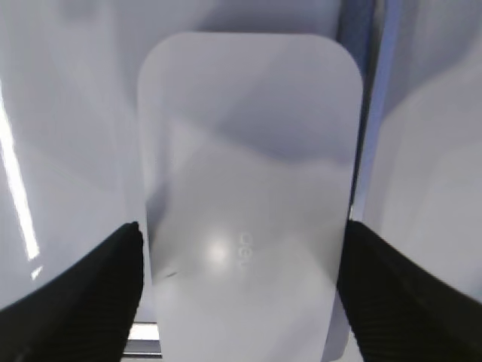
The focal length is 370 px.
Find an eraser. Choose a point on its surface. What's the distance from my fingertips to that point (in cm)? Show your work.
Where the fingertips would meet: pixel (239, 244), depth ≈ 12.1 cm
Eraser: pixel (249, 204), depth ≈ 11.0 cm
Forward = object depth - fingertip depth = 11.0 - 12.1 = -1.1 cm
Right of the fingertips ≈ 0.3 cm
Down from the fingertips ≈ -1.4 cm
Straight-line distance = √(forward² + right² + down²) = √((-1.1)² + 0.3² + (-1.4)²) = 1.8 cm
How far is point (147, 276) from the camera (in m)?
0.16
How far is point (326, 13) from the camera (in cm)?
11.8
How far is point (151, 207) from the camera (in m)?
0.11
